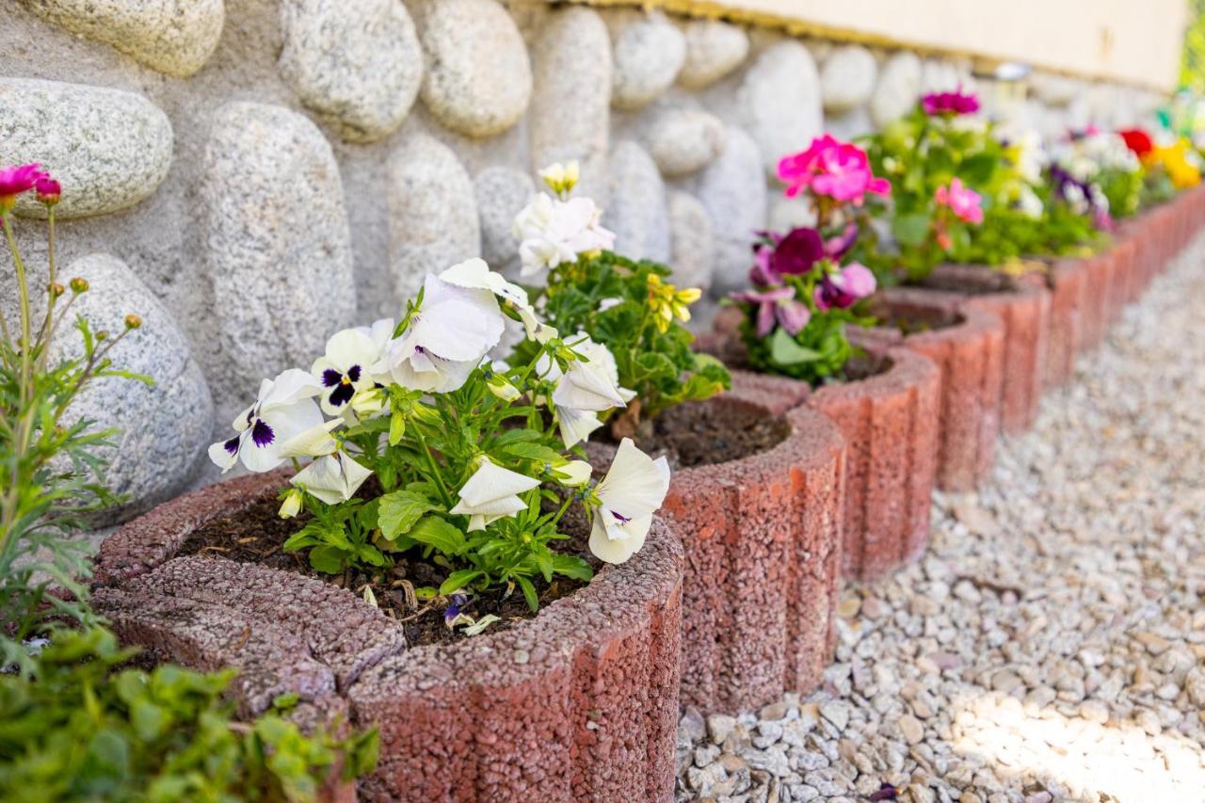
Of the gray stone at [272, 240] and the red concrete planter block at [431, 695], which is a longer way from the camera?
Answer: My answer is the gray stone.
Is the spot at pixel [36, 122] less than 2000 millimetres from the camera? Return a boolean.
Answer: true
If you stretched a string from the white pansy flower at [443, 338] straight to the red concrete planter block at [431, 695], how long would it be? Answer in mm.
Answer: I get 205 millimetres.
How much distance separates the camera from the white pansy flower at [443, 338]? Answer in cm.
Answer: That's 96.7 centimetres.
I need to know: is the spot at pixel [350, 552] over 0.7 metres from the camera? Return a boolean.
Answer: true
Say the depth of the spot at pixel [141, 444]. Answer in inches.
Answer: Its depth is about 43.7 inches.
